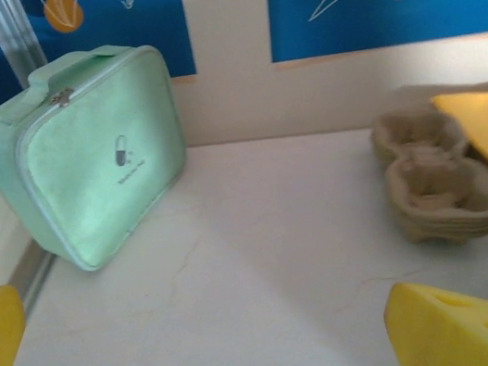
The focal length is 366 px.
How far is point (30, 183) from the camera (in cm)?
37.4
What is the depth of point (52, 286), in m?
0.486
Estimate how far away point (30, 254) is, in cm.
56.7
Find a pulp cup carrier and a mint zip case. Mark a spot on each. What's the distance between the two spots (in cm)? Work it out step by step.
Pulp cup carrier: pixel (432, 174), depth ~ 43.5 cm
Mint zip case: pixel (86, 154), depth ~ 42.1 cm
Offset in the image plane ~ 41.3 cm
Depth offset = 43.5 - 42.1 = 1.4 cm
Straight-line distance = sqrt(offset in the image plane**2 + depth offset**2) = sqrt(41.3**2 + 1.4**2) = 41.3 cm
